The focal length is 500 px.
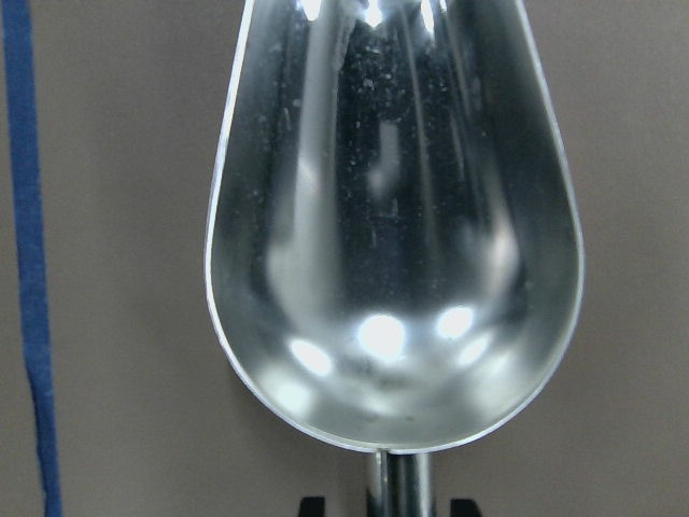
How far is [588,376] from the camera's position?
0.177 m

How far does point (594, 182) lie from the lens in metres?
0.170

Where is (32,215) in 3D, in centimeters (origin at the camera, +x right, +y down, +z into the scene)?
(-10.7, -1.4, 17.0)

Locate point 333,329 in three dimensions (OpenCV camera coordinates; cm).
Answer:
(-0.4, 2.2, 15.5)

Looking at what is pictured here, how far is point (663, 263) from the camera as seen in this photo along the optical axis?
0.173 meters

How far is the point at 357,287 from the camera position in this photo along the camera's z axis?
0.511 ft

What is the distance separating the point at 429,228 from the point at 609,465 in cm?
11.2

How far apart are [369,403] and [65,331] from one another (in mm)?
110

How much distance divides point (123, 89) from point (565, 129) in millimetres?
149

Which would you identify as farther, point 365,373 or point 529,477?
point 529,477

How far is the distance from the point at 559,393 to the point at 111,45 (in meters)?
0.195

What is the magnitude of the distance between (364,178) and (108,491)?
5.73 inches

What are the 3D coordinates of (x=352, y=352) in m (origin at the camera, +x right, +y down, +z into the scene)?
(0.002, 0.030, 0.154)

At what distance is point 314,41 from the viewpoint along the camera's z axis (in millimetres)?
153

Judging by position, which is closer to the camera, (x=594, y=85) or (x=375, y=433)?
(x=375, y=433)

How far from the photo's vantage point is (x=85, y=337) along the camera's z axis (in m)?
0.174

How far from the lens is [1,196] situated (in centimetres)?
16.9

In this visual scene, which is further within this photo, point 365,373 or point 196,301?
point 196,301

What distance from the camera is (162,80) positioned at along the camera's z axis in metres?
0.166

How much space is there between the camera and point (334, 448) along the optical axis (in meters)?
0.179

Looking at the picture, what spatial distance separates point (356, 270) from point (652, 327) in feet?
0.357
